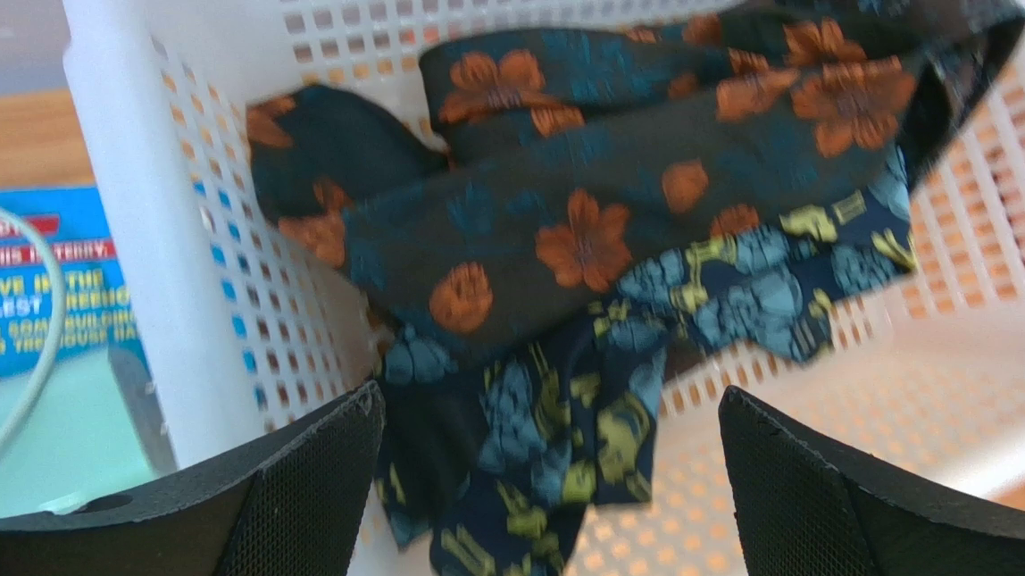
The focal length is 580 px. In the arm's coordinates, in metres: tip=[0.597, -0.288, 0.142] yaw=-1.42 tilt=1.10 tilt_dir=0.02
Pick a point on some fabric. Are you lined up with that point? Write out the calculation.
Fabric: at (670, 206)
Going straight down, the gripper lands at: (503, 415)
Error right in the image ≈ 0.062 m
Error up in the image ≈ 0.084 m
Image right, in the arm's axes = (cos(yaw), sin(yaw)) = (cos(-1.42), sin(-1.42)) = (0.150, -0.989)
Image up, in the arm's axes = (-sin(yaw), cos(yaw)) = (0.989, 0.150)
Move = error right × image right + error up × image up = 0.062 × (0.150, -0.989) + 0.084 × (0.989, 0.150) = (0.092, -0.049) m
New position = tip + move = (0.597, -0.288) + (0.092, -0.049) = (0.689, -0.337) m
Distance to move = √(0.092² + (-0.049)²) = 0.104 m
Lined up (within 0.02 m)? 0.104 ≥ 0.02, so no
